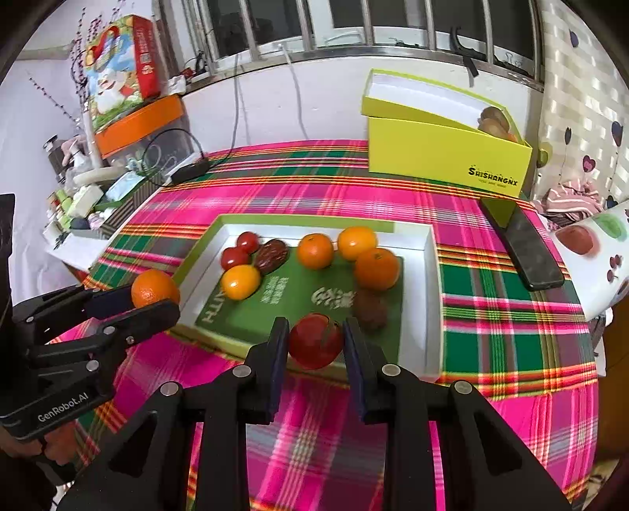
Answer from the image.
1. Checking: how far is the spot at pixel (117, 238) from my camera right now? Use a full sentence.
The depth of the spot at pixel (117, 238) is 37.4 cm.
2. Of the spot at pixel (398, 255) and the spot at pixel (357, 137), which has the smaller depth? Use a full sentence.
Between the spot at pixel (357, 137) and the spot at pixel (398, 255), the nearer to the camera turns out to be the spot at pixel (398, 255).
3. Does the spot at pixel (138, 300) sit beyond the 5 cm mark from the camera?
Yes
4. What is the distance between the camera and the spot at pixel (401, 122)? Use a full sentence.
The camera sees the spot at pixel (401, 122) at a depth of 28.8 cm.
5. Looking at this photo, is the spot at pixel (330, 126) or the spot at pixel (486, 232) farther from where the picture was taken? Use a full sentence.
Comparing the spot at pixel (330, 126) with the spot at pixel (486, 232), the object at greater depth is the spot at pixel (330, 126).
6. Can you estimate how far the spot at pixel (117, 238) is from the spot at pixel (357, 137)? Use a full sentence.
From the spot at pixel (357, 137) to the spot at pixel (117, 238) it is 59.0 cm.
